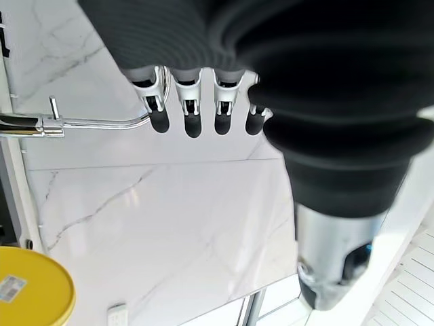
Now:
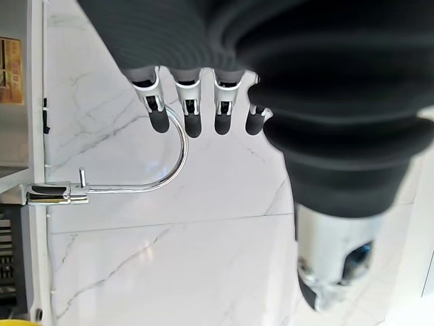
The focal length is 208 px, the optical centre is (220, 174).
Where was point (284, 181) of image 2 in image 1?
hidden
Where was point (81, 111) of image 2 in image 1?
[44, 30]
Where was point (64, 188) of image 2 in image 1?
[36, 119]
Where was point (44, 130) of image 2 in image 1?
[3, 53]
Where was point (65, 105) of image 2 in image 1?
[24, 22]
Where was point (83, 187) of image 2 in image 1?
[56, 118]
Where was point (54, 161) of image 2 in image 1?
[20, 91]
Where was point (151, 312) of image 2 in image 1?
[140, 244]
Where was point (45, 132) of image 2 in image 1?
[4, 55]
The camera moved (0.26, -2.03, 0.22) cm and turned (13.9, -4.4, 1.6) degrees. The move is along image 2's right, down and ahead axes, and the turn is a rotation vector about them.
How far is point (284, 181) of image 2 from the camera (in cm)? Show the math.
In image 1: hidden, so can't triangulate
Depth by eye ≈ 83.2 cm
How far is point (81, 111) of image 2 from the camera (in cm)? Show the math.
In image 1: (44, 30)
Lens distortion: small
Corrected for the turn = (44, 30) rotated by (-13.9, 4.4, -1.6) degrees = (85, 104)
Disparity in y = 104 - 111 = -7 px, too small to triangulate
Depth by eye ≈ 50.6 cm
